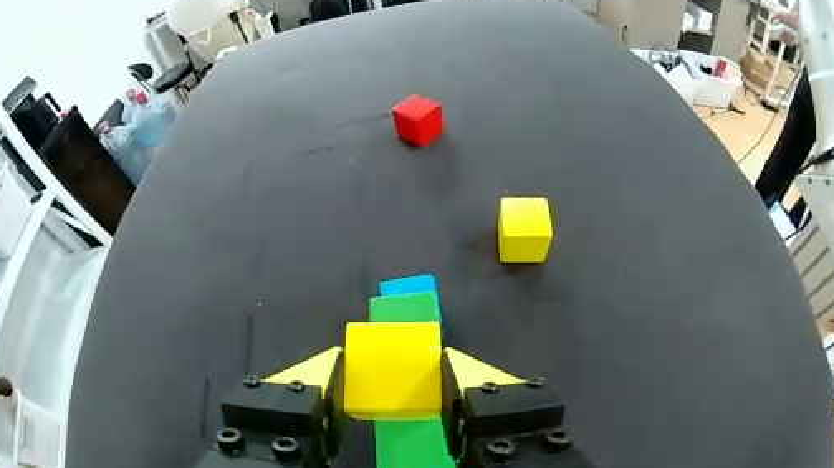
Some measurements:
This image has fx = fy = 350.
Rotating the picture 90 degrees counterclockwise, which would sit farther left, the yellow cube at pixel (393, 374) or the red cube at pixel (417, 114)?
The red cube
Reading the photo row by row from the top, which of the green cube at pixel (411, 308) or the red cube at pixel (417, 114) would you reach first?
The red cube
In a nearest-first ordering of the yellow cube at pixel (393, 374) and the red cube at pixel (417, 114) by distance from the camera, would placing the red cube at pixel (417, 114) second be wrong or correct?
Correct
